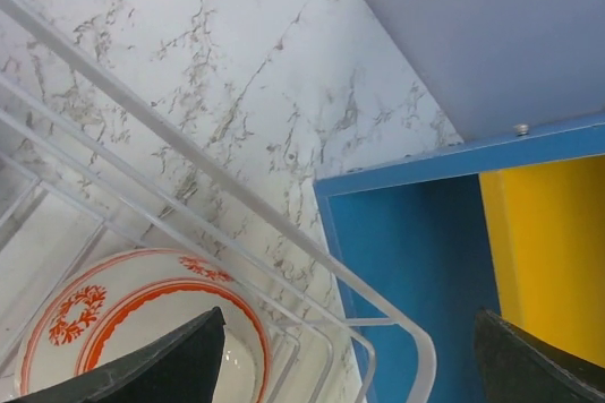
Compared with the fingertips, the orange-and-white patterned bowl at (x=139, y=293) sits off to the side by 8.4 centimetres left.
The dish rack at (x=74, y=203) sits 15.7 centimetres from the gripper's fingertips.
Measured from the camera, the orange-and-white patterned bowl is 17.9 centimetres away.
